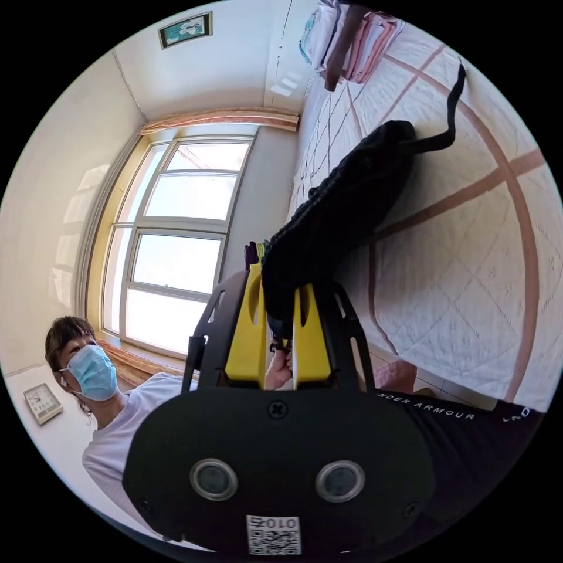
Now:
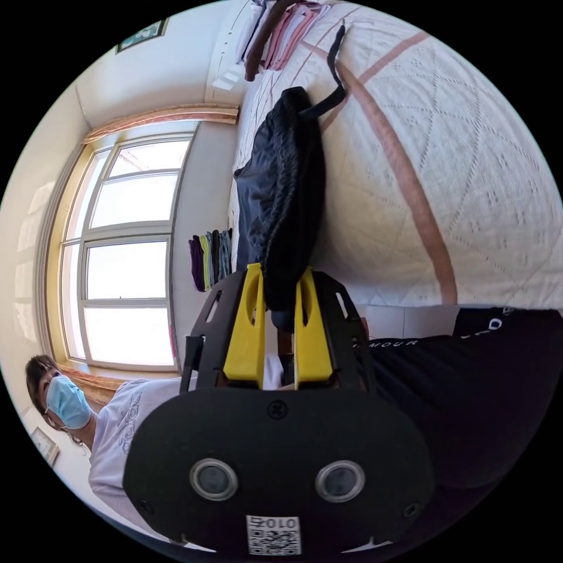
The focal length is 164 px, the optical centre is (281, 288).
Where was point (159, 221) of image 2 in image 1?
[215, 220]
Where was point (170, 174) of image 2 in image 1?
[228, 175]
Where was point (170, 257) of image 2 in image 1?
[223, 256]
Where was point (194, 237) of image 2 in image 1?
[251, 243]
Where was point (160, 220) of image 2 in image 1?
[217, 220]
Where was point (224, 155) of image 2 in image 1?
[285, 163]
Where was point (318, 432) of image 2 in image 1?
on the gripper
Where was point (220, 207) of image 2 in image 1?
[278, 215]
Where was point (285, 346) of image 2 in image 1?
hidden
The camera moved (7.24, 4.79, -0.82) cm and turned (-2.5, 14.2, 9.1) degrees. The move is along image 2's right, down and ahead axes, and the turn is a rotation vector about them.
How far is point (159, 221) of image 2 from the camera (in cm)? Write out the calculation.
Same point in image 1: (215, 220)
Lens distortion: too large to triangulate
Estimated depth ≈ 128.6 cm
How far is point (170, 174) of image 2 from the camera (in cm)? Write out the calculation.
Same point in image 1: (228, 175)
Lens distortion: too large to triangulate
Estimated depth ≈ 129.6 cm
